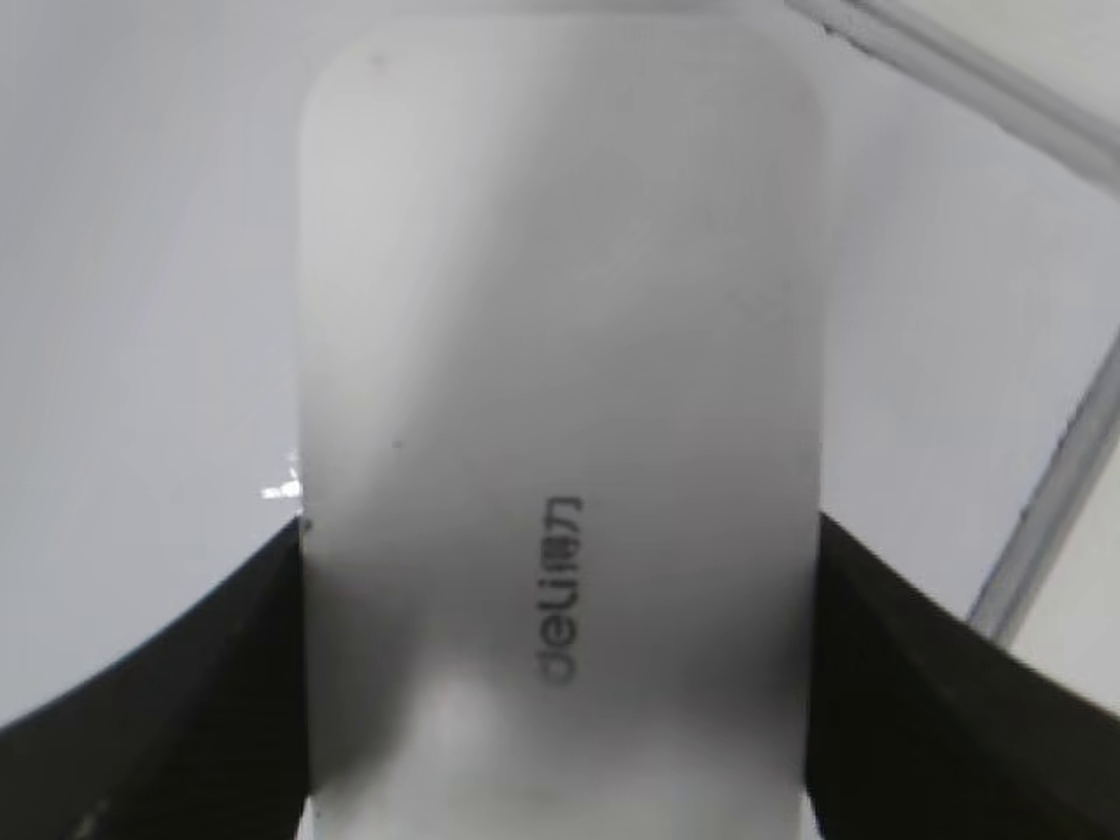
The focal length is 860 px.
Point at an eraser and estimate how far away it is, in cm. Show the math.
Pixel: (560, 436)
Edge pixels: (301, 421), (819, 421)
Apparent size = 819 - 301 = 518 px
Actual size ≈ 6.0 cm
Depth = focal length * actual size / apparent size = 860 * 6.0 / 518 = 10.0 cm
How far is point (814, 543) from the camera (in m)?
0.103
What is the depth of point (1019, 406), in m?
0.301
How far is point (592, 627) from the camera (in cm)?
10.0
